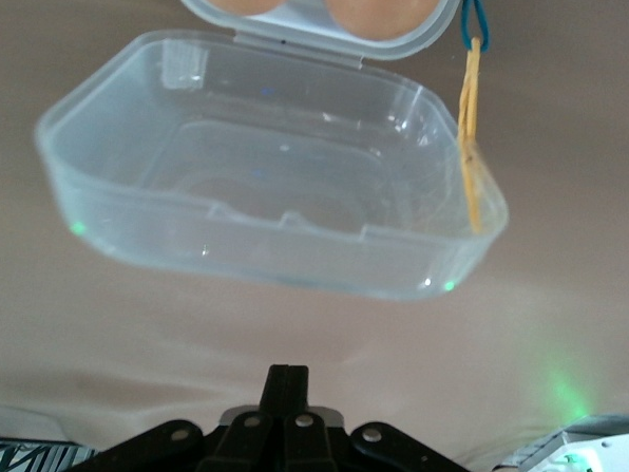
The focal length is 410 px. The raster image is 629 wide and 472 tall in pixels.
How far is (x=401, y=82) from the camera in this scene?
6.73 inches

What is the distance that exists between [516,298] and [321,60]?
0.261 metres

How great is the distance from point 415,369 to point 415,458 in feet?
1.118

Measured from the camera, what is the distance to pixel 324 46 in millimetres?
150

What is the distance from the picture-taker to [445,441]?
23.35 inches

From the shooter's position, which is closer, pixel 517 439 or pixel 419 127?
pixel 419 127

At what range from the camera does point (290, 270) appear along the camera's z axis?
9.3 cm

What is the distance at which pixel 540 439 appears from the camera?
23.17 inches

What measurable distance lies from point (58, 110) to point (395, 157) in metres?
0.168

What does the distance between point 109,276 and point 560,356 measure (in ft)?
1.380

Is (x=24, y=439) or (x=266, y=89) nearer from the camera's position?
(x=266, y=89)

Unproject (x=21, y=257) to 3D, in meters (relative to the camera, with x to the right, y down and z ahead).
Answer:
(-0.211, 0.015, 0.291)

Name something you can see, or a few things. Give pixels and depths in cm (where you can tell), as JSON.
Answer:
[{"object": "tray", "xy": [290, 23], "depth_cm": 14.0}, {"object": "yellow band", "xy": [469, 136]}]

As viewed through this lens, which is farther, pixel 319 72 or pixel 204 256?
pixel 319 72

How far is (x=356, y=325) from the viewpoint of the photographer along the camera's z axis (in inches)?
14.19

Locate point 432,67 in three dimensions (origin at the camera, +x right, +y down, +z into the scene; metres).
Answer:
(0.056, -0.080, 0.193)

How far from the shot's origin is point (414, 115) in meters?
0.175

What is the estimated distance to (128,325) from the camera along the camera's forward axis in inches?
14.13
